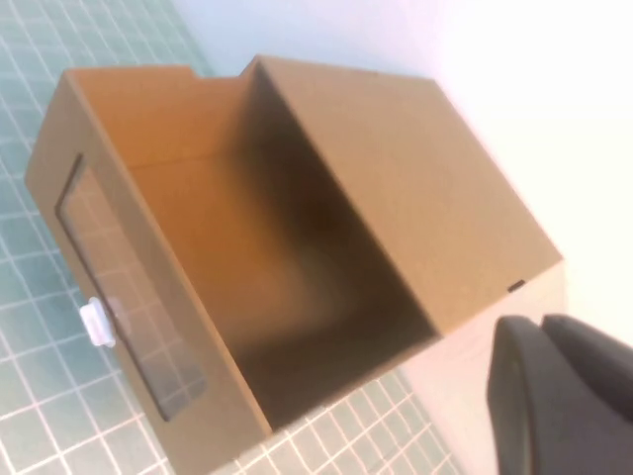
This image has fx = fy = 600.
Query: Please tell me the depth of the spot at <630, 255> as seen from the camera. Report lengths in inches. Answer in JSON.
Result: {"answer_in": 25.7}
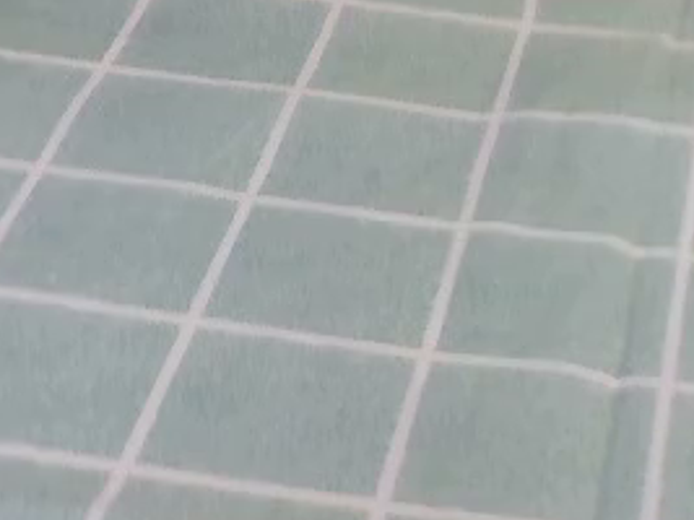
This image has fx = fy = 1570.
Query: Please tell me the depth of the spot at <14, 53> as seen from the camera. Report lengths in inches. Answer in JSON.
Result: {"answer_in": 15.2}
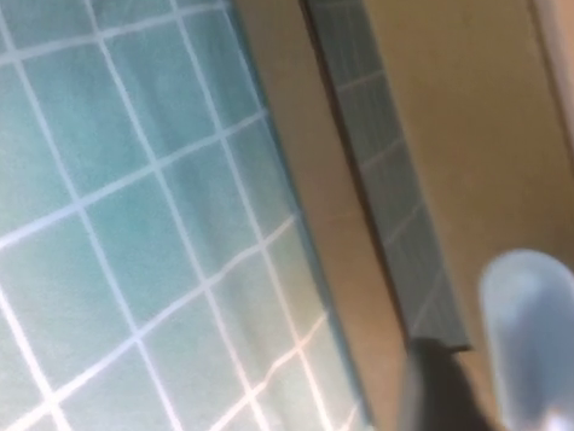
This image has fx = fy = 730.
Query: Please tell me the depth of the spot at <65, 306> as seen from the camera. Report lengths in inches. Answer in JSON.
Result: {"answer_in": 8.9}
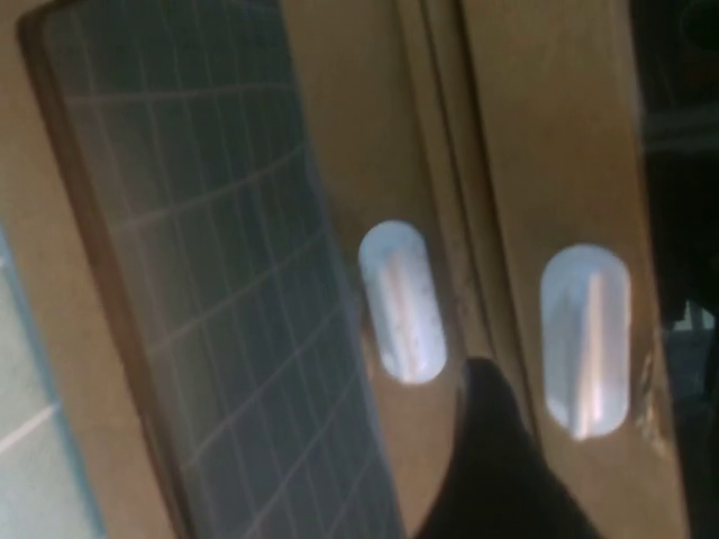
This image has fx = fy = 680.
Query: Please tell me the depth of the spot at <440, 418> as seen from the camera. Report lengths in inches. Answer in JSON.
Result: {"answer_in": 6.4}
